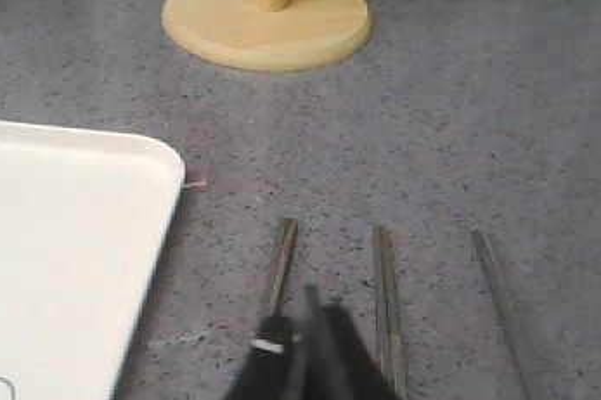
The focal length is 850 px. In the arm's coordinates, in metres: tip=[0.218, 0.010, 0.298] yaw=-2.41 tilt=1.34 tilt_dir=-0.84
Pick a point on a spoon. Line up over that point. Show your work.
Spoon: pixel (532, 399)
Spot straight below the gripper: below the image
Offset right in the image ≈ 0.092 m
Offset up in the image ≈ 0.157 m
Image right, in the arm's axes = (cos(yaw), sin(yaw)) = (cos(-2.41), sin(-2.41)) = (-0.744, -0.668)
Image up, in the arm's axes = (-sin(yaw), cos(yaw)) = (0.668, -0.744)
Move = offset right × image right + offset up × image up = 0.092 × (-0.744, -0.668) + 0.157 × (0.668, -0.744) = (0.036, -0.178) m
Goal = tip + move = (0.218, 0.010) + (0.036, -0.178) = (0.254, -0.168) m
Distance to move = √(0.036² + (-0.178)²) = 0.182 m
Lined up to begin with (within 0.02 m)? 0.182 ≥ 0.02, so no
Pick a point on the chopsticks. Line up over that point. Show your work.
Chopsticks: pixel (283, 262)
Spot straight below the gripper: below the image
Offset right in the image ≈ -0.010 m
Offset up in the image ≈ 0.227 m
Image right, in the arm's axes = (cos(yaw), sin(yaw)) = (cos(-2.41), sin(-2.41)) = (-0.744, -0.668)
Image up, in the arm's axes = (-sin(yaw), cos(yaw)) = (0.668, -0.744)
Move = offset right × image right + offset up × image up = -0.010 × (-0.744, -0.668) + 0.227 × (0.668, -0.744) = (0.159, -0.162) m
Goal = tip + move = (0.218, 0.010) + (0.159, -0.162) = (0.377, -0.152) m
Distance to move = √(0.159² + (-0.162)²) = 0.227 m
Lined up to begin with (within 0.02 m)? 0.227 ≥ 0.02, so no
